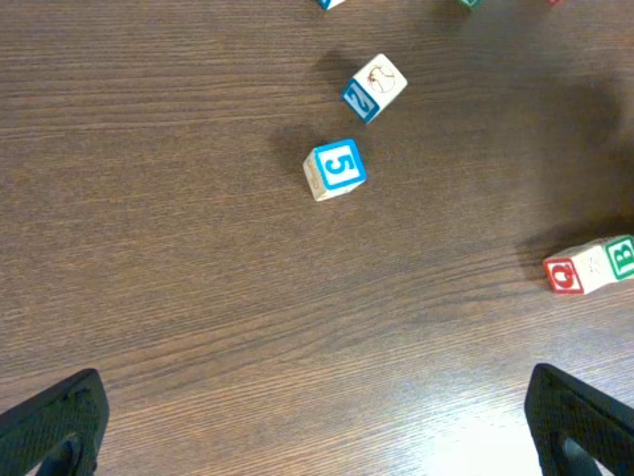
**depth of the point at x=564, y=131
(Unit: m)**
~0.374 metres

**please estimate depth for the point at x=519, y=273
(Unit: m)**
~0.342 metres

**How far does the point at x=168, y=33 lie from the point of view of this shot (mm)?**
~298 millimetres

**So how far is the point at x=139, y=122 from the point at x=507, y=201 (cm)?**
~28.5 centimetres

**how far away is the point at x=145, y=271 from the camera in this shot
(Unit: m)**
~0.273 metres

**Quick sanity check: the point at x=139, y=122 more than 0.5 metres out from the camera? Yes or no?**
no

